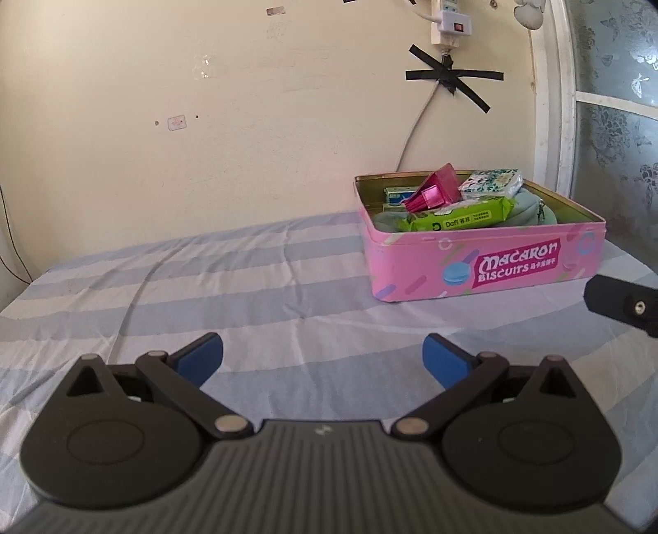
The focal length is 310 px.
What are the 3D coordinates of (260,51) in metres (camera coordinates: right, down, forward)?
(-0.100, -0.351, 0.404)

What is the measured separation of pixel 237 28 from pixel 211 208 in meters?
0.324

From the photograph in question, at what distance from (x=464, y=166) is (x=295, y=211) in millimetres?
343

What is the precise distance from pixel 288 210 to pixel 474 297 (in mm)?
361

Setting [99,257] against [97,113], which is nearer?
[97,113]

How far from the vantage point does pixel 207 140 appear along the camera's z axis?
0.459m

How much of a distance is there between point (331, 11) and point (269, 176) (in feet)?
1.046

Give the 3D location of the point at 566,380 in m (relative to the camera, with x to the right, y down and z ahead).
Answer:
(0.073, 0.034, 0.065)

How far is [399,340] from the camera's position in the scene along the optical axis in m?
0.236

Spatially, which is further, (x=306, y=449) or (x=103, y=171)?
(x=103, y=171)

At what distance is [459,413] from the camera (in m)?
0.064

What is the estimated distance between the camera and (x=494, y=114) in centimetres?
48.9

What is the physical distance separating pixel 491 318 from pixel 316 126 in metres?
0.399

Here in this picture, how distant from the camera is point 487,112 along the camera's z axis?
487 mm

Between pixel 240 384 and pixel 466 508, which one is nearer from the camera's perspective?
pixel 466 508

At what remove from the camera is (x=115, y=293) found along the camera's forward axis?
34.9 centimetres

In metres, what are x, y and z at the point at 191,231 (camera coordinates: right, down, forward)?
(-0.239, -0.064, 0.525)

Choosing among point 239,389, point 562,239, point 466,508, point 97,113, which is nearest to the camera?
point 466,508

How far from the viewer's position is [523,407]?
2.26 inches

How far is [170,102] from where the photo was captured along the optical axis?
41.7 cm

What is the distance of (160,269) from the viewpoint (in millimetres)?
402

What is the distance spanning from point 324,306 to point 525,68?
64.7cm

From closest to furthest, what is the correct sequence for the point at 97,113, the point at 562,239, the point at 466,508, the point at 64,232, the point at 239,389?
the point at 466,508, the point at 239,389, the point at 562,239, the point at 97,113, the point at 64,232
